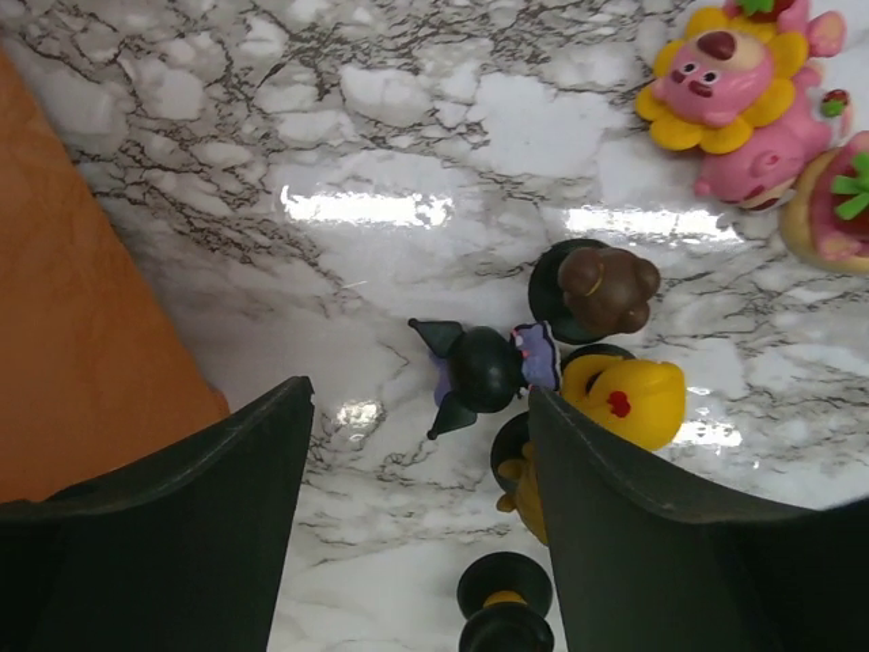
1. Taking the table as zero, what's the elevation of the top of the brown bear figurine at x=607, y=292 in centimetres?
5.8cm
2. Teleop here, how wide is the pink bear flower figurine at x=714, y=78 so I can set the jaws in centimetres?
3.4cm
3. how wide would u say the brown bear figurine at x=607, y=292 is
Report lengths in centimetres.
3.2cm
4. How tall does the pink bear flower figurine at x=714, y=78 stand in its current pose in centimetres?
3.9cm
